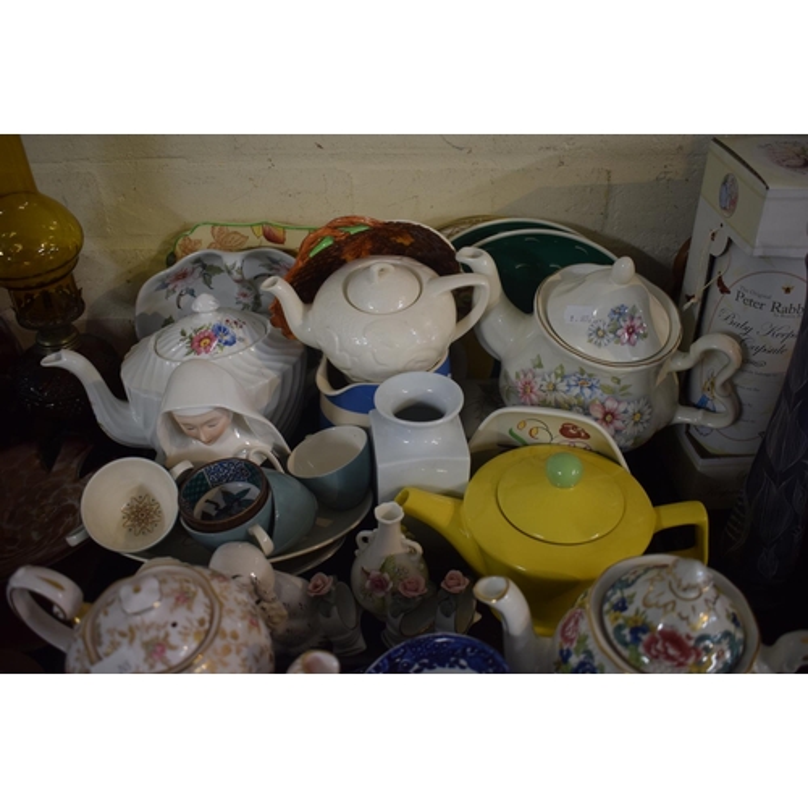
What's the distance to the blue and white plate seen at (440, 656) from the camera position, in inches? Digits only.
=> 32.8
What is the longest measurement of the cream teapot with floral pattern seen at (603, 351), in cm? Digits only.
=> 27.1
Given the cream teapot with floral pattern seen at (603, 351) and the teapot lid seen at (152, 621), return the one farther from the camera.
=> cream teapot with floral pattern
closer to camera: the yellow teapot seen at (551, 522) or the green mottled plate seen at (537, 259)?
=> yellow teapot
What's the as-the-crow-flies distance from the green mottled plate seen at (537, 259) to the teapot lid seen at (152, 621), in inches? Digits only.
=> 21.6
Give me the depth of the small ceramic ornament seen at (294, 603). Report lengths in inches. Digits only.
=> 35.8
